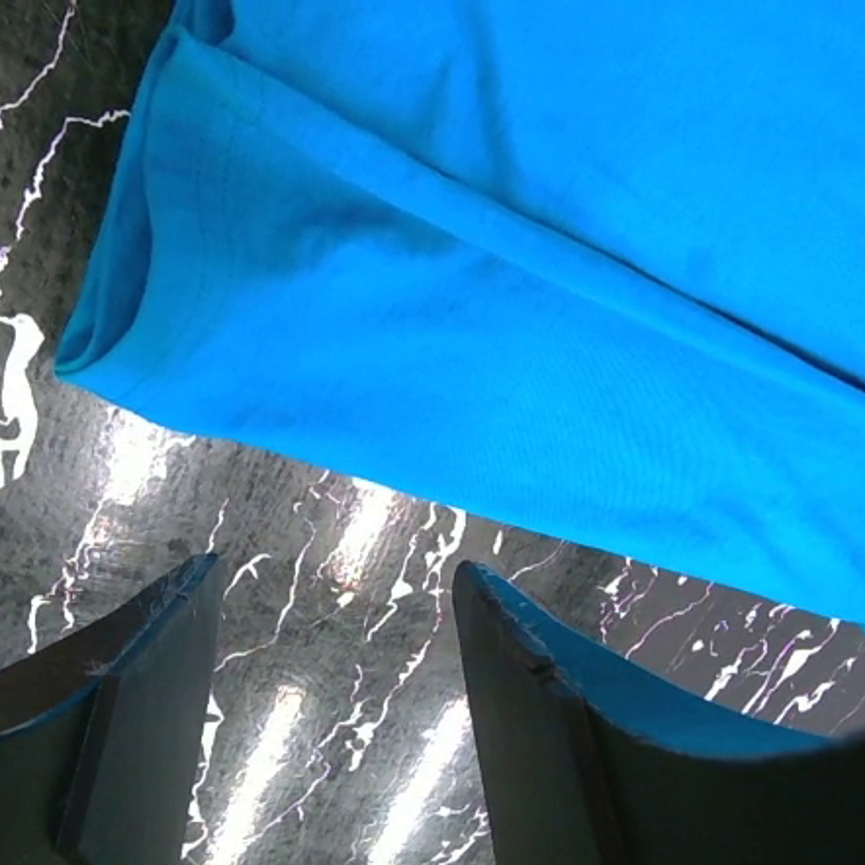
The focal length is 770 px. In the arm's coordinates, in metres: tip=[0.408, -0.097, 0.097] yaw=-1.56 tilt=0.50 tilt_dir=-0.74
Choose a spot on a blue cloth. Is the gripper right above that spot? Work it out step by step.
Blue cloth: pixel (590, 273)
Spot straight below the gripper: (244, 421)
Gap right in the picture ≈ 0.102 m
Gap up in the picture ≈ 0.035 m
Picture right, in the arm's axes = (cos(yaw), sin(yaw)) = (cos(-1.56), sin(-1.56)) = (0.011, -1.000)
Picture up, in the arm's axes = (-sin(yaw), cos(yaw)) = (1.000, 0.011)
Move = gap right × picture right + gap up × picture up = 0.102 × (0.011, -1.000) + 0.035 × (1.000, 0.011) = (0.036, -0.102) m
Target = tip + move = (0.408, -0.097) + (0.036, -0.102) = (0.444, -0.199) m
Distance to move = √(0.036² + (-0.102)²) = 0.108 m
Lined up (within 0.02 m)? 0.108 ≥ 0.02, so no
